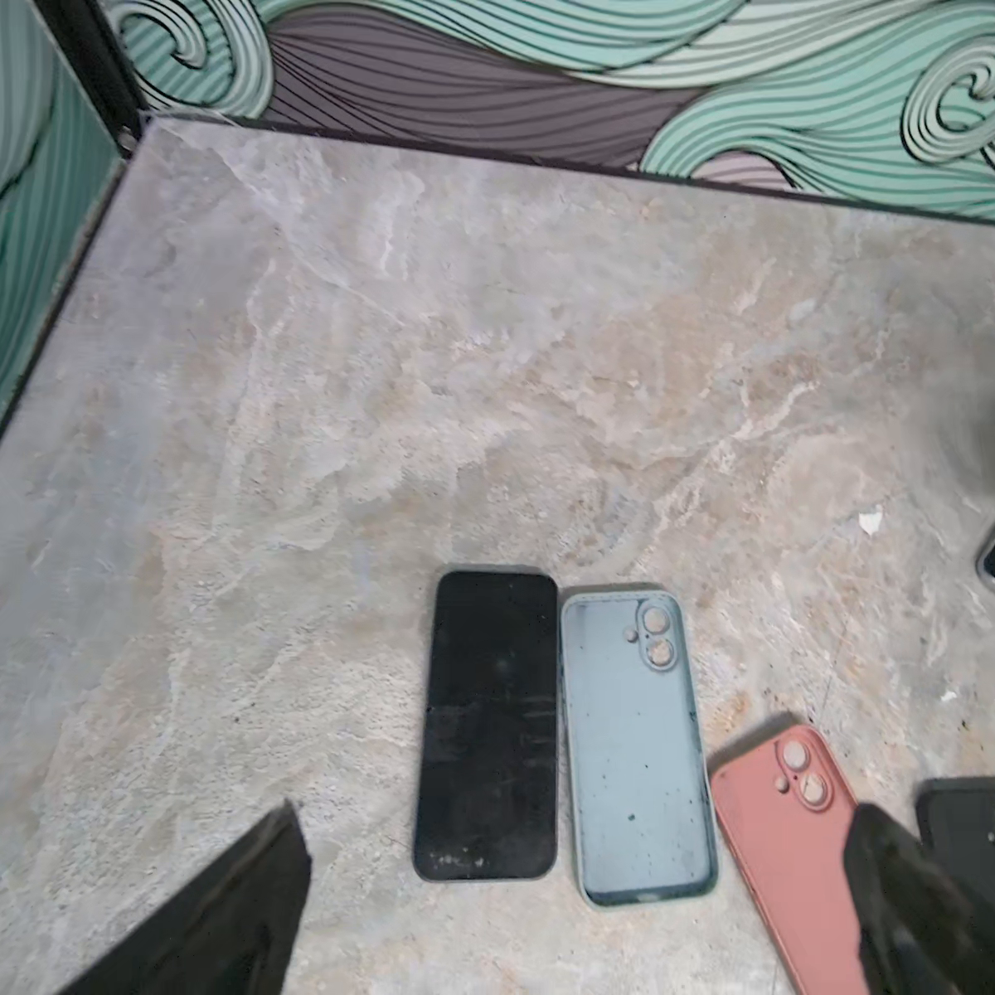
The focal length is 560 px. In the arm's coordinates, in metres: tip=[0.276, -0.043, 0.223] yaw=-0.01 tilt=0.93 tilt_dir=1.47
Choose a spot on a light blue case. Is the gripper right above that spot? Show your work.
Light blue case: at (640, 782)
Going straight down, the gripper lands at: (518, 819)
Offset right in the image ~ 0.066 m
Offset up in the image ~ 0.015 m
Image right, in the arm's axes = (cos(yaw), sin(yaw)) = (cos(-0.01), sin(-0.01)) = (1.000, -0.010)
Image up, in the arm's axes = (-sin(yaw), cos(yaw)) = (0.010, 1.000)
Move = offset right * image right + offset up * image up = 0.066 * (1.000, -0.010) + 0.015 * (0.010, 1.000) = (0.066, 0.014) m
Goal = tip + move = (0.276, -0.043) + (0.066, 0.014) = (0.342, -0.029) m
Distance to move = sqrt(0.066**2 + 0.014**2) = 0.067 m
Lined up (within 0.02 m)? 0.067 >= 0.02, so no
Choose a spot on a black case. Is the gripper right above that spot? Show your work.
Black case: at (955, 810)
Going straight down, the gripper lands at: (518, 819)
Offset right in the image ~ 0.249 m
Offset up in the image ~ -0.001 m
Image right, in the arm's axes = (cos(yaw), sin(yaw)) = (cos(-0.01), sin(-0.01)) = (1.000, -0.010)
Image up, in the arm's axes = (-sin(yaw), cos(yaw)) = (0.010, 1.000)
Move = offset right * image right + offset up * image up = 0.249 * (1.000, -0.010) + (-0.001) * (0.010, 1.000) = (0.249, -0.003) m
Goal = tip + move = (0.276, -0.043) + (0.249, -0.003) = (0.525, -0.046) m
Distance to move = sqrt(0.249**2 + (-0.003)**2) = 0.249 m
Lined up (within 0.02 m)? 0.249 >= 0.02, so no
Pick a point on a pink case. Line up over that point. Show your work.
Pink case: at (789, 841)
Going straight down, the gripper lands at: (518, 819)
Offset right in the image ~ 0.147 m
Offset up in the image ~ -0.013 m
Image right, in the arm's axes = (cos(yaw), sin(yaw)) = (cos(-0.01), sin(-0.01)) = (1.000, -0.010)
Image up, in the arm's axes = (-sin(yaw), cos(yaw)) = (0.010, 1.000)
Move = offset right * image right + offset up * image up = 0.147 * (1.000, -0.010) + (-0.013) * (0.010, 1.000) = (0.147, -0.014) m
Goal = tip + move = (0.276, -0.043) + (0.147, -0.014) = (0.423, -0.057) m
Distance to move = sqrt(0.147**2 + (-0.014)**2) = 0.148 m
Already lined up (within 0.02 m)? 0.148 >= 0.02, so no
